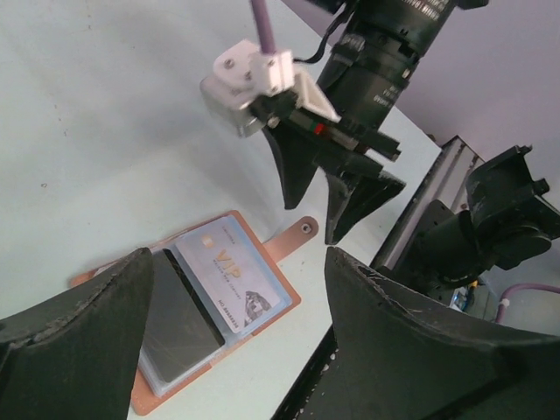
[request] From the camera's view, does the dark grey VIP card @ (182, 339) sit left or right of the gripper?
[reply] left
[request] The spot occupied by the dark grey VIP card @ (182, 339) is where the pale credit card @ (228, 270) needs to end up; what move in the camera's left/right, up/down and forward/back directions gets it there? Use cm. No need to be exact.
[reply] 3 left, then 4 down, then 4 back
